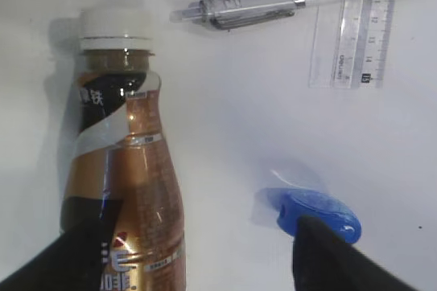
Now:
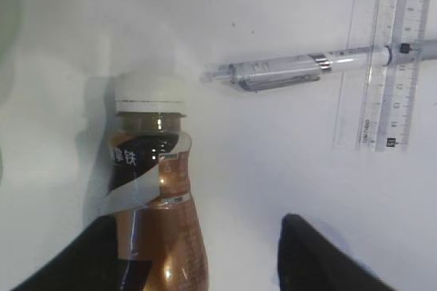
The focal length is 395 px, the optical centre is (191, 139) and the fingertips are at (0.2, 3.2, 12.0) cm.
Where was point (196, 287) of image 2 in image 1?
[170, 224]
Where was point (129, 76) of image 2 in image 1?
[91, 12]
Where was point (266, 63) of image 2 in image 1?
out of view
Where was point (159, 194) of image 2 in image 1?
[129, 133]
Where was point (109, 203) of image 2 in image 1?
[79, 145]
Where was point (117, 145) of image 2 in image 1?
[83, 84]
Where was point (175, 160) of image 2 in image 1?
[143, 99]
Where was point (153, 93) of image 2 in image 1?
[118, 29]
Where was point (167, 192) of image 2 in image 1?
[137, 131]
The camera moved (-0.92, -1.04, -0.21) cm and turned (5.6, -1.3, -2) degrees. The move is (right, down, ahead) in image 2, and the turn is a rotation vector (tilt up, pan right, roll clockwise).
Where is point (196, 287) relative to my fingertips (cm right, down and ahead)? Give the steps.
In image 1: (170, 224)
Lens distortion: small
Without the rotation = (170, 224) rotated by (-5.6, 1.3, 2) degrees = (175, 265)
Parallax in y = 265 - 287 = -22 px
Pixels from centre = 265 - 139 = 126 px
Depth = (focal length * move down - pixels from centre * move ahead) / parallax = (395 * (-1.04) - 126 * (-0.21)) / (-22) = (-410.8 - (-26.46)) / (-22) = -384.34 / (-22) = 17.5 cm
Right of the camera = (x - centre x) * depth / focal length = (196 - 191) * 17.5 / 395 = 0.2 cm
Down from the camera = (y - centre y) * depth / focal length = (287 - 139) * 17.5 / 395 = 6.6 cm
From the fingertips = (right, down, depth) - fingertips = (0.2, 6.6, 17.5) - (0.2, 3.2, 12.0) = (0.0, 3.4, 5.5) cm
Between the fingers? no
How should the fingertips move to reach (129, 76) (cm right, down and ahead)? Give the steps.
In image 1: (91, 12)
Lens distortion: small
Without the rotation = (91, 12) rotated by (-5.6, 1.3, 2) degrees = (107, 51)
Parallax in y = 51 - 76 = -25 px
Pixels from centre = 51 - 139 = -88 px
Depth = (focal length * move down - pixels from centre * move ahead) / parallax = (395 * (-1.04) - (-88) * (-0.21)) / (-25) = (-410.8 - 18.48) / (-25) = -429.28 / (-25) = 17.2 cm
Right of the camera = (x - centre x) * depth / focal length = (129 - 191) * 17.2 / 395 = -2.7 cm
Down from the camera = (y - centre y) * depth / focal length = (76 - 139) * 17.2 / 395 = -2.7 cm
From the fingertips = (right, down, depth) - fingertips = (-2.7, -2.7, 17.2) - (0.2, 3.2, 12.0) = (-2.9, -5.9, 5.2) cm
Between the fingers? no
